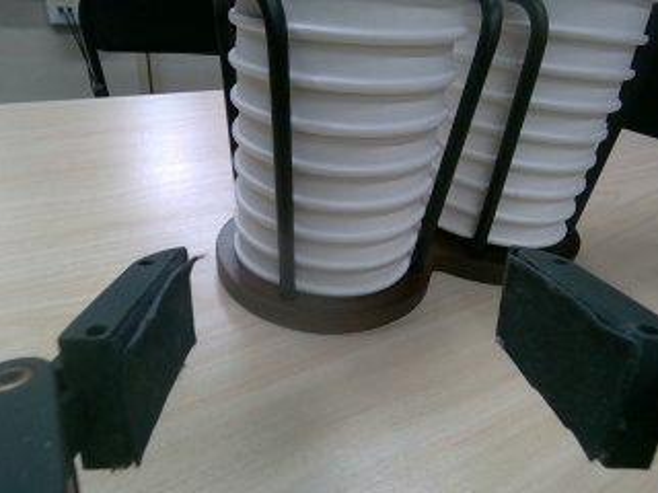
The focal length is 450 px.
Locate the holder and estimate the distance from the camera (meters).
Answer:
(319, 302), 0.187 meters

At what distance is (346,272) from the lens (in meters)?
0.18

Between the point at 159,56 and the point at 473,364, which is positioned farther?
the point at 159,56

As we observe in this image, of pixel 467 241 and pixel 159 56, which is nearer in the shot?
pixel 467 241

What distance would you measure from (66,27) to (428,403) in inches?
60.30

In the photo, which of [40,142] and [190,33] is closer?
[40,142]

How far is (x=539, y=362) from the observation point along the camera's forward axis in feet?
0.30

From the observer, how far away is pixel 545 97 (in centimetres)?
19.2

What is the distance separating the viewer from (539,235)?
0.23 metres

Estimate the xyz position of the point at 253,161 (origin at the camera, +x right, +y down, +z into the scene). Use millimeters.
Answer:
(-30, -33, 173)

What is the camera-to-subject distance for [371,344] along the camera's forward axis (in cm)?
18.6

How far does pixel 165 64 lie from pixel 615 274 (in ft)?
5.00

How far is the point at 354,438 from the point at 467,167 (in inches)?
5.33

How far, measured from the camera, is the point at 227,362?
0.557ft

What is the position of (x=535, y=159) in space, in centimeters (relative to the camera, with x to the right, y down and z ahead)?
(9.2, -3.9, 20.5)

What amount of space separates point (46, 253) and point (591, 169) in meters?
0.28

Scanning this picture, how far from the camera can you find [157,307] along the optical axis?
0.07 metres

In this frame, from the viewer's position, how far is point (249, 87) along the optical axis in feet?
0.52
